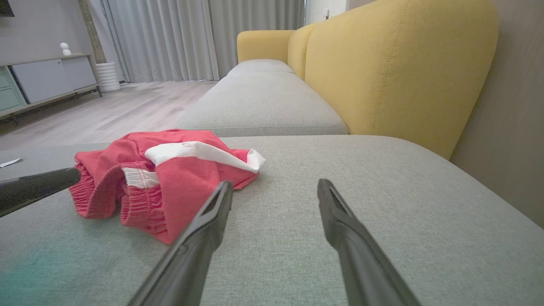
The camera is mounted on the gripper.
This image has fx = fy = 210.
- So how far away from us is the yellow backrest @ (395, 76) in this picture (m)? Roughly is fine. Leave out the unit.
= 0.5
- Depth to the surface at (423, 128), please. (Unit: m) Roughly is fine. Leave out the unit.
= 0.6
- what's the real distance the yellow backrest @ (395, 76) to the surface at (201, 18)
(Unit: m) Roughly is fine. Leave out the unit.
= 3.4
